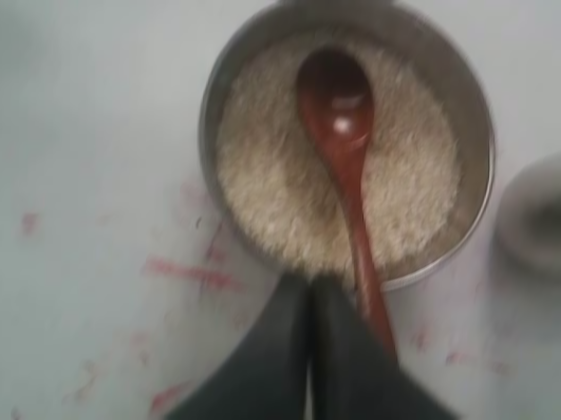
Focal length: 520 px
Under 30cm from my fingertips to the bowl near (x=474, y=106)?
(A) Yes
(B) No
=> A
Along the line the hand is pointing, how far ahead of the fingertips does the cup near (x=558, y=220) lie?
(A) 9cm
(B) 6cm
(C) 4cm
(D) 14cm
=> D
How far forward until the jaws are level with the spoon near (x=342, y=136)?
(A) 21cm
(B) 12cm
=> B
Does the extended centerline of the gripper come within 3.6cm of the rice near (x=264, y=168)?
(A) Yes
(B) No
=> A
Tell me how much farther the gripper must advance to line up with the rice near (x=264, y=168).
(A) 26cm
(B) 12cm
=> B
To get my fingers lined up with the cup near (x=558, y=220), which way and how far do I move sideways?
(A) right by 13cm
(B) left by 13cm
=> A
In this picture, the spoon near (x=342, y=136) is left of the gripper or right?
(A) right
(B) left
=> A
